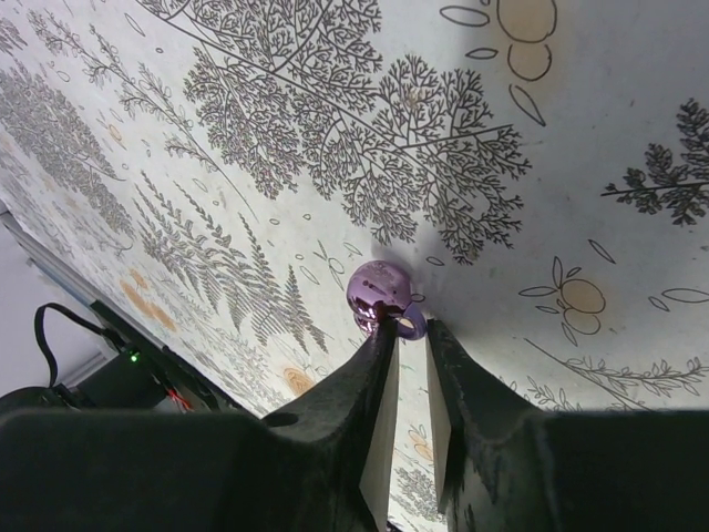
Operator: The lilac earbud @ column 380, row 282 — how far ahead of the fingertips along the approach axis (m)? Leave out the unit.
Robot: 0.005
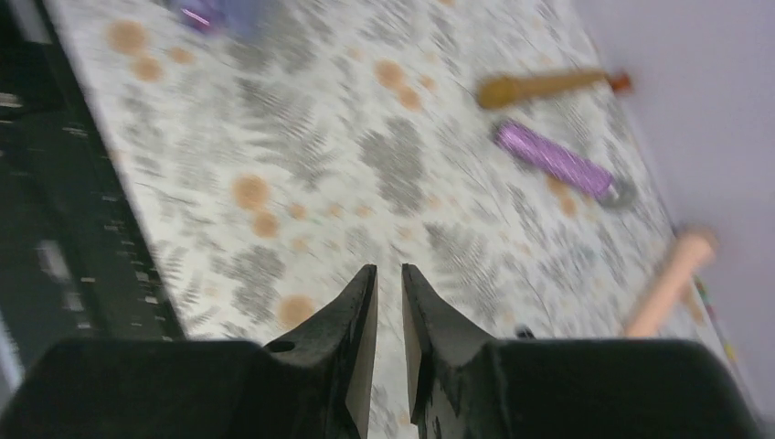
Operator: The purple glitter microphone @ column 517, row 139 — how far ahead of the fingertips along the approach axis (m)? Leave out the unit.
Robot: 0.345
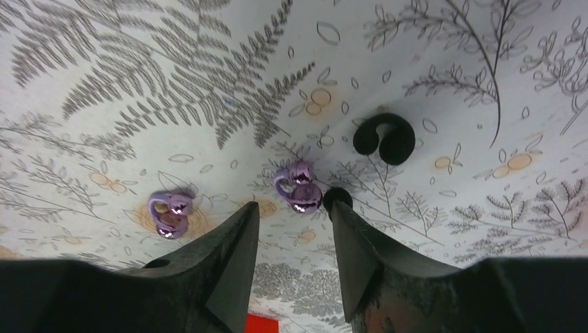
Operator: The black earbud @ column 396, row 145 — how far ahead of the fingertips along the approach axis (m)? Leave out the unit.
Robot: 0.012
